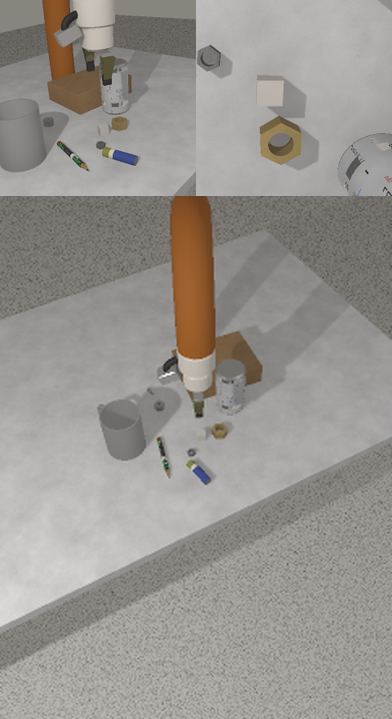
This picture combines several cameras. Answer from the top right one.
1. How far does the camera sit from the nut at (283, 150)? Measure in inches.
8.7 inches.
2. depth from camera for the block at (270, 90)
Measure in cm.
19.4 centimeters.
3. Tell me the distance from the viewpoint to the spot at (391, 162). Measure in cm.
19.1 centimeters.
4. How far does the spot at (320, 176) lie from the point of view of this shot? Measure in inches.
9.5 inches.
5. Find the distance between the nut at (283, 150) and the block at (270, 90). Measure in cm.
5.6 centimeters.
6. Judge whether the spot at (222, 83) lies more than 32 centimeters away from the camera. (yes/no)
No.
